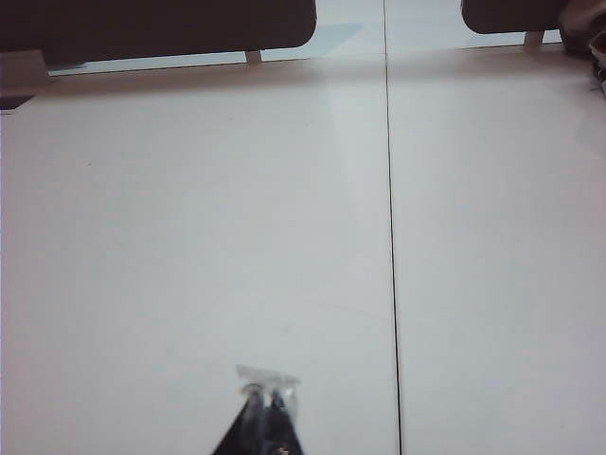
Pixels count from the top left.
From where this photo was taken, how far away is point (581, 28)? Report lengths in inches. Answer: roughly 20.0 in
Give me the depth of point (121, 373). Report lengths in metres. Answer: roughly 0.241 m
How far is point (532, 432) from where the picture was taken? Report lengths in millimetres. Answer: roughly 193 mm
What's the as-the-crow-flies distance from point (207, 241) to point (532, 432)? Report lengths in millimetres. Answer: roughly 237 mm
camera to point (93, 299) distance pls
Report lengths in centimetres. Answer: roughly 29.0 cm
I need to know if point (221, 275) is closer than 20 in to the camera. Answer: yes
